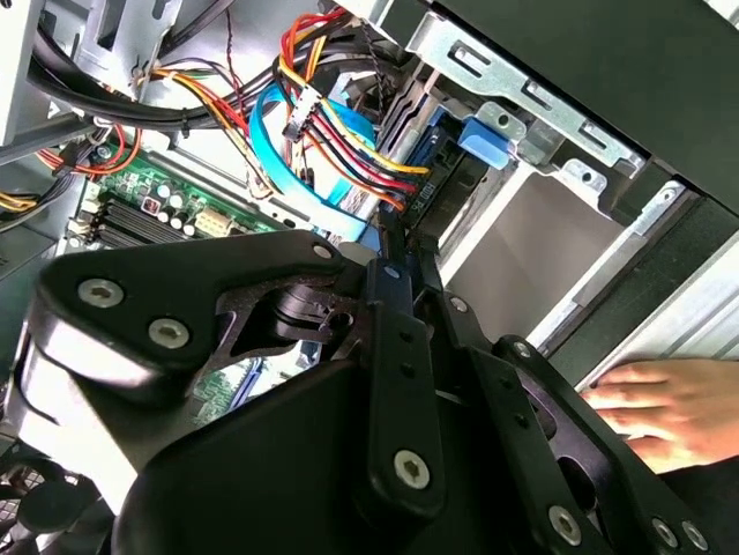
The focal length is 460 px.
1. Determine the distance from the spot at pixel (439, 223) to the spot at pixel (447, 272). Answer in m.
0.020 m
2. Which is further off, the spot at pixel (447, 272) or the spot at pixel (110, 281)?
the spot at pixel (447, 272)
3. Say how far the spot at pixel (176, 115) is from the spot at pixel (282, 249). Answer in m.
0.176 m
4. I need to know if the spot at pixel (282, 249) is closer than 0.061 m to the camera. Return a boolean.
false
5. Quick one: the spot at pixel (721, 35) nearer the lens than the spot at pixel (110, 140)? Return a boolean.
true
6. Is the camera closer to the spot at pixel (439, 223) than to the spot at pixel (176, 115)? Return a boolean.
true
